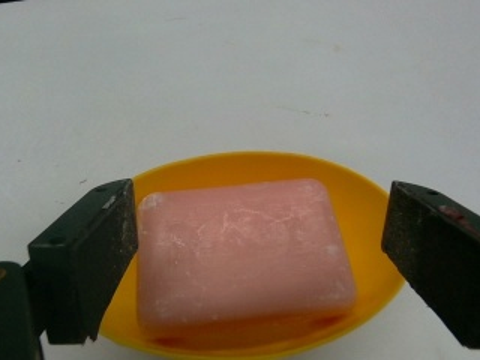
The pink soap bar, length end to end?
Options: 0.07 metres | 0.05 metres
0.07 metres
